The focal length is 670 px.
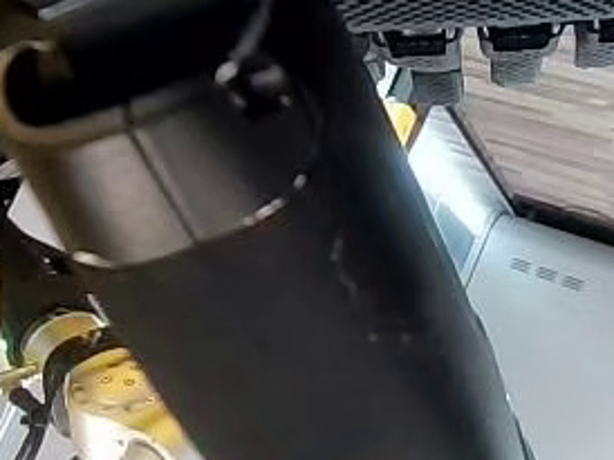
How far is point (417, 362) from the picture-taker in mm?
69

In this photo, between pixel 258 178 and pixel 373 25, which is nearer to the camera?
pixel 258 178

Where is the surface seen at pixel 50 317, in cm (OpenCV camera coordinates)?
(-16.4, 5.9, 49.7)

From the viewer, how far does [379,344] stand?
6.8cm

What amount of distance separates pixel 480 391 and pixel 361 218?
2.6 cm

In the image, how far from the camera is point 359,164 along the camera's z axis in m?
0.065

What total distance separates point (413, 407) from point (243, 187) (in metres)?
0.029

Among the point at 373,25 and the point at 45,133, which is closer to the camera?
the point at 45,133

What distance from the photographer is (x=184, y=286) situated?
0.066m

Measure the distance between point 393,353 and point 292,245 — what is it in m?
0.015

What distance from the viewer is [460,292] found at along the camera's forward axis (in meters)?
0.076

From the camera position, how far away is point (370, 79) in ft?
0.223

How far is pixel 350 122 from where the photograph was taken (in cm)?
6.4

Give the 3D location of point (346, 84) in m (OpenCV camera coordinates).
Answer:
(0.004, -0.013, 0.063)

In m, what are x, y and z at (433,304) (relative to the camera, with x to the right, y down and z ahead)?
(0.014, 0.008, 0.071)

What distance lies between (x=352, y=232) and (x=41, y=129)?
1.05 inches

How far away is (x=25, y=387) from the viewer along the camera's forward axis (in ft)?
1.660

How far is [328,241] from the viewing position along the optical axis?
65 mm

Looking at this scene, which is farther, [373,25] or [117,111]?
[373,25]
